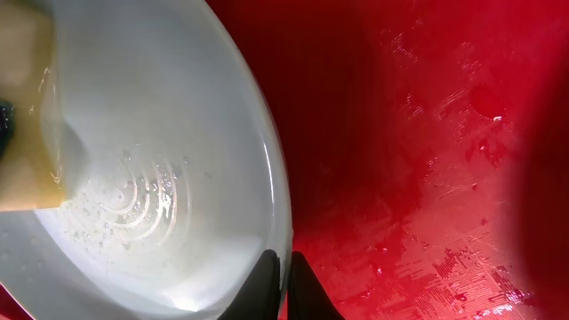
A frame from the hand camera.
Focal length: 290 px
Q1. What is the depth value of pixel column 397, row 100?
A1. 8.3 centimeters

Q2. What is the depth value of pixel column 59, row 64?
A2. 12.0 centimeters

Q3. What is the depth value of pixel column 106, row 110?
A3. 11.7 centimeters

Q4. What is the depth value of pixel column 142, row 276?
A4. 13.8 centimeters

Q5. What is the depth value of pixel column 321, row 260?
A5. 10.5 centimeters

